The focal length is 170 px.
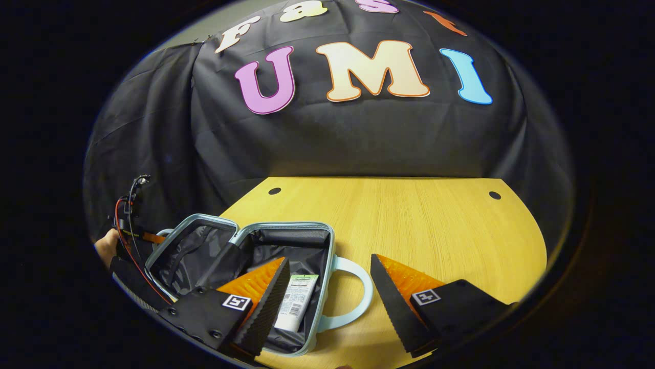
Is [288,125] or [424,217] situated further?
[288,125]

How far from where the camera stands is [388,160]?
0.581m

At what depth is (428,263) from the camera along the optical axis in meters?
0.267

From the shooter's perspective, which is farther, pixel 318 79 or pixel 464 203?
pixel 318 79

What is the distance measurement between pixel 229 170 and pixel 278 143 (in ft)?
1.236

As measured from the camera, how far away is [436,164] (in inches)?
21.13

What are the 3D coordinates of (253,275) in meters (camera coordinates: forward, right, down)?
(0.103, -0.058, 0.078)

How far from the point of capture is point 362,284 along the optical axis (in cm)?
25.5

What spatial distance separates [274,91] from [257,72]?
0.153 metres

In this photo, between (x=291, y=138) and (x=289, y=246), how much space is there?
0.461 meters

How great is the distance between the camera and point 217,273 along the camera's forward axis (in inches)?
8.97

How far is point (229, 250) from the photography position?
0.272m

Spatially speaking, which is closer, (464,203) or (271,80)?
(464,203)

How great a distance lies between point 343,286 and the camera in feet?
0.854

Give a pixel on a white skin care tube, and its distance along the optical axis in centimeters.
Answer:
[295,302], 21.1 centimeters

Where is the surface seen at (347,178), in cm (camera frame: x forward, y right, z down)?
(66.4, 8.0, -4.7)

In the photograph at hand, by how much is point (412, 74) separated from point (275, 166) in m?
0.715

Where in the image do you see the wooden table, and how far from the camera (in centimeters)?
(420, 225), 37.2 centimeters

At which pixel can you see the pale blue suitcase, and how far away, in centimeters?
(328, 240), 31.7 centimeters

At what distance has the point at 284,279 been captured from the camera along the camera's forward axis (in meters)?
0.116
